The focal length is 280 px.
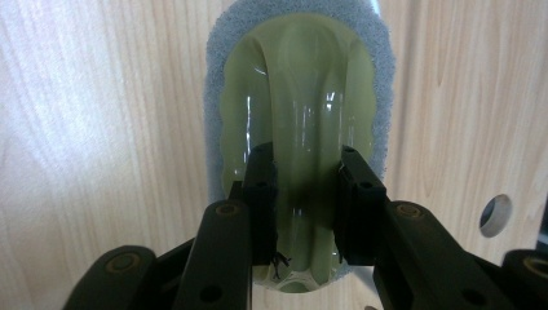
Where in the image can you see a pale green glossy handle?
[299, 84]

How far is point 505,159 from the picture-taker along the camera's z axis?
276mm

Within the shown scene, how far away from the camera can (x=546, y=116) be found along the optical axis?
0.919ft

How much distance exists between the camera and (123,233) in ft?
0.547

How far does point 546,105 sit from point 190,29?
0.338 meters

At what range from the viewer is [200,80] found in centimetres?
16.2

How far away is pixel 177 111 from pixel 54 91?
2.31 inches

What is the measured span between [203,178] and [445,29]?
0.210 metres

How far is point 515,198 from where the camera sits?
0.296 metres

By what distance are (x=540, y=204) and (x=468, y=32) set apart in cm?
23.3

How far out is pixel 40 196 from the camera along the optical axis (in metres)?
0.147

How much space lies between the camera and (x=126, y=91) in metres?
0.150

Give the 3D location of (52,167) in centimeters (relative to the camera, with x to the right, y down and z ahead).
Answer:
(-11.6, 0.7, 14.6)

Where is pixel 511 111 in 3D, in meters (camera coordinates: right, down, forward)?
(0.222, -0.040, 0.261)

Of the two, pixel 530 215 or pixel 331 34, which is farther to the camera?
pixel 530 215

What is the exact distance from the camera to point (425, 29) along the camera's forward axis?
206mm

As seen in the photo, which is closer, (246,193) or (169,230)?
(246,193)

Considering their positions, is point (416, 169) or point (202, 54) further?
point (416, 169)
